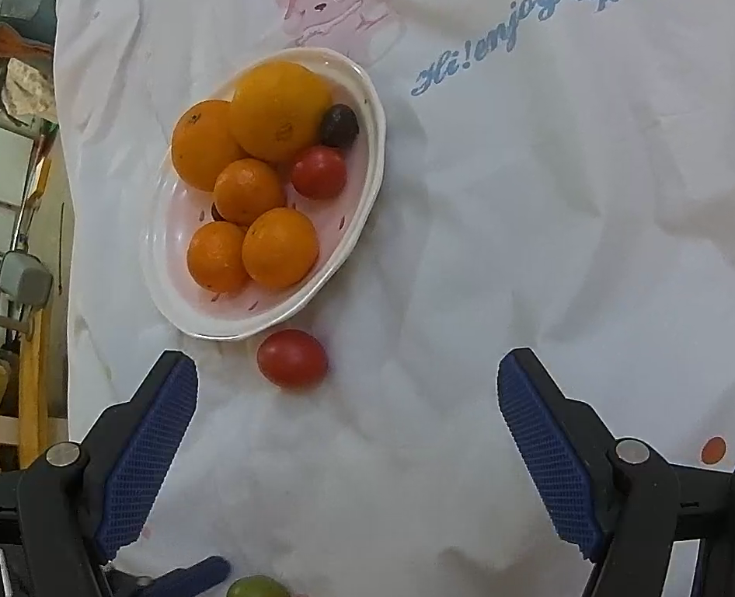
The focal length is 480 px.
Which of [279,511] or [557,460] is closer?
[557,460]

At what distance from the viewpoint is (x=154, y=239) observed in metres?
0.320

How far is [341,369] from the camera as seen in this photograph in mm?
243

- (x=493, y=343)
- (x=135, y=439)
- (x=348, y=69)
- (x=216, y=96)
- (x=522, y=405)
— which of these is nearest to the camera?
(x=135, y=439)

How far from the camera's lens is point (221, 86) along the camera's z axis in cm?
31.7

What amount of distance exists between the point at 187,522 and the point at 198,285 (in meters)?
0.156

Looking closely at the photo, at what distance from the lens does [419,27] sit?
0.811 feet

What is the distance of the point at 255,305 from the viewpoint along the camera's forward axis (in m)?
0.276

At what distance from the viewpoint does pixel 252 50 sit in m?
0.326

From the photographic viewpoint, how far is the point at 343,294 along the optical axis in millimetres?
251

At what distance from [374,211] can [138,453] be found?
0.187 m

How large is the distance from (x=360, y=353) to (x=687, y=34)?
0.730 feet

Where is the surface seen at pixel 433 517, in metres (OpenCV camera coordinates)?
(0.028, 0.093, 0.186)

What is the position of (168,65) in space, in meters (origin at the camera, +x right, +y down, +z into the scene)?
(-0.188, -0.214, 0.385)

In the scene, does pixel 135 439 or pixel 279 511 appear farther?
pixel 279 511

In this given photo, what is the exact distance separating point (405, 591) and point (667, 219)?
0.611 feet

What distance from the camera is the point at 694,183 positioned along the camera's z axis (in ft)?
0.513

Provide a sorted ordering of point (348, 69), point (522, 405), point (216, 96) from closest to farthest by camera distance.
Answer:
point (522, 405), point (348, 69), point (216, 96)

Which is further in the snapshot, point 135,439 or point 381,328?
point 381,328

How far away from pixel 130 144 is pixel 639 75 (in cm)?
40.0

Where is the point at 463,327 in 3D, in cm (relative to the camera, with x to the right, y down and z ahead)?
(4.2, 1.3, 20.7)

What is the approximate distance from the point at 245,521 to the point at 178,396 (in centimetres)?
17.7

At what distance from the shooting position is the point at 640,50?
0.173 meters
